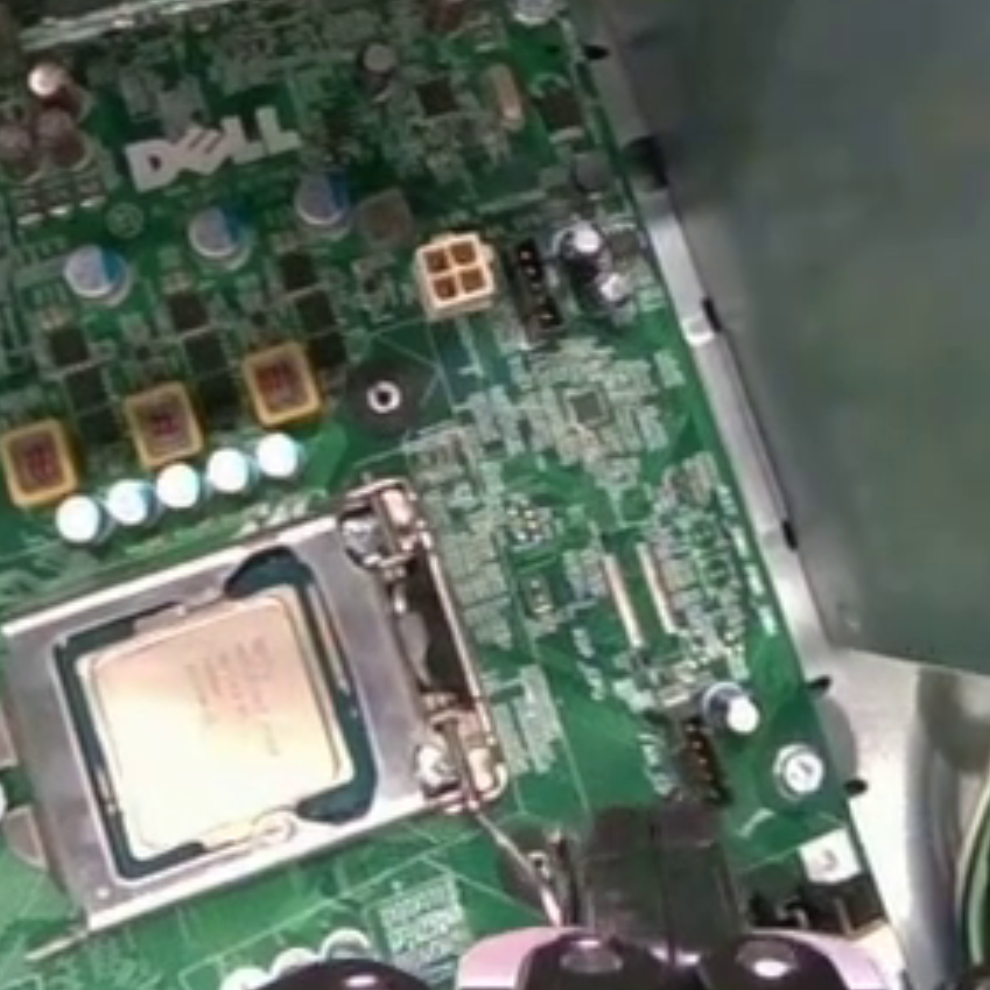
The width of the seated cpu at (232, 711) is 46 mm.
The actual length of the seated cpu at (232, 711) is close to 65 mm.
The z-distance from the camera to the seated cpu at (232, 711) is 201 mm.
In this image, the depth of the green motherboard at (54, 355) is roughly 211 mm.
